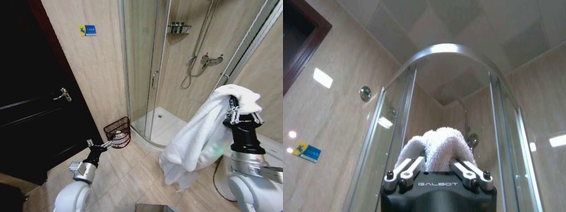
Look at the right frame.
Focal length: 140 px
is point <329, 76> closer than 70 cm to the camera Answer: No.
